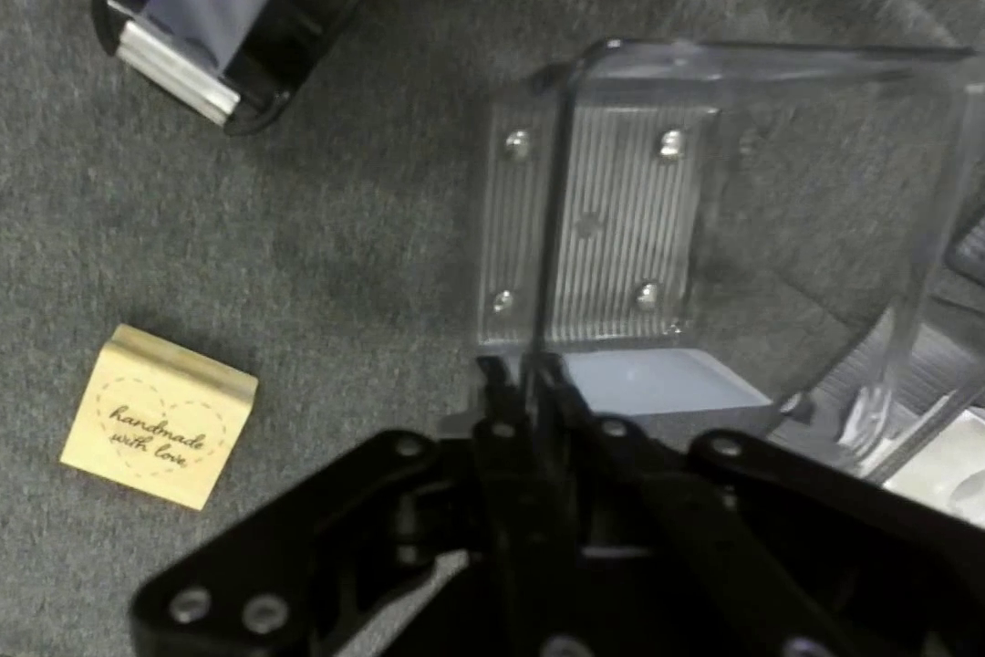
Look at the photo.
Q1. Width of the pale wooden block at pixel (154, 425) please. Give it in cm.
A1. 5.5 cm

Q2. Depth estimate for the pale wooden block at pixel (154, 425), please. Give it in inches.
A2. 9.4 in

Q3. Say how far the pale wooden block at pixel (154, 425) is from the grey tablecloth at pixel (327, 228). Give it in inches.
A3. 3.7 in

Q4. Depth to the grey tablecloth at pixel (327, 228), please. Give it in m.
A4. 0.231 m

